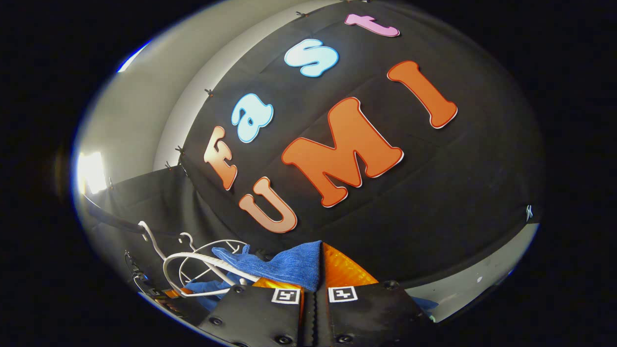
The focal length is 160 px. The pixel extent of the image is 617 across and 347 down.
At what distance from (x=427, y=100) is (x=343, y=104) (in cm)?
33.4

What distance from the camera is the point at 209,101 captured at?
2.373 ft

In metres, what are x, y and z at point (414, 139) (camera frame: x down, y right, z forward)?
(-0.145, 0.386, 0.470)

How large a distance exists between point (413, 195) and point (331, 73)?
634 mm

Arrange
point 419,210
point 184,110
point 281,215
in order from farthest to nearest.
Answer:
point 184,110
point 281,215
point 419,210

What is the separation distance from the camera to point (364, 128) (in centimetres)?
51.8

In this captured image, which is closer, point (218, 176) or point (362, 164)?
point (362, 164)

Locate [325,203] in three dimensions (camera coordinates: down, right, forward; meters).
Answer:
(0.138, 0.070, 0.627)

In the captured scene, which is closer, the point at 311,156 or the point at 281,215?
the point at 311,156

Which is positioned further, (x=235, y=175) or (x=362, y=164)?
(x=235, y=175)

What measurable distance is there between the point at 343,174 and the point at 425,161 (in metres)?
0.331

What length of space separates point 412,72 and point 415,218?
0.680 meters

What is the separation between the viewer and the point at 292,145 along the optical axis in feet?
1.985

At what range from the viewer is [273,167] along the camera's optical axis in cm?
65.6

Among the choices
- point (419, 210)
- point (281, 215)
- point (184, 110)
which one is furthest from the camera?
point (184, 110)

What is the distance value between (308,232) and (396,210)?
0.411m

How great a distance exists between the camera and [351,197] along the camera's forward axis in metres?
0.597

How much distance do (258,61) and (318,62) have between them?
1.155ft

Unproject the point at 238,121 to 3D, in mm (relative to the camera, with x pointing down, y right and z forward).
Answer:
(-290, -343, 680)

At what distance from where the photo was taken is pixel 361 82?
1.565 feet

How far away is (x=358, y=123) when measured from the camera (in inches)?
20.48

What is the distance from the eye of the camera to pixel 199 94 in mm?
778

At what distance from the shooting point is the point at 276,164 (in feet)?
2.126
